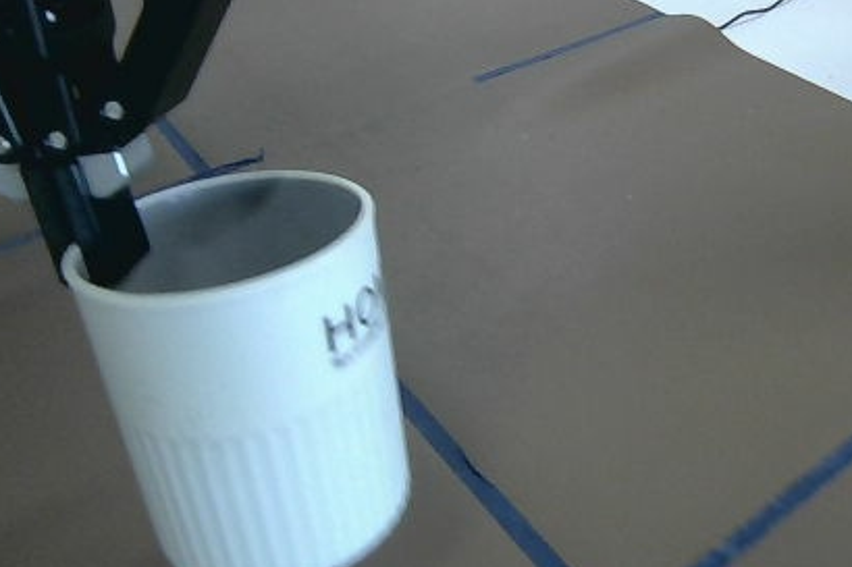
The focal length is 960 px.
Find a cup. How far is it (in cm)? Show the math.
Pixel: (258, 410)
Endpoints: (120, 429), (388, 335)
Size in the image = √((388 − 120)² + (429 − 335)²) = 284 px
True size ≈ 8.6 cm
Distance = focal length × true size / size in the image = 960 × 8.6 / 284 = 29.1 cm
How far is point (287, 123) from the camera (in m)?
0.676
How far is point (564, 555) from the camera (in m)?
0.391
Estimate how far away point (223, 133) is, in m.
0.666
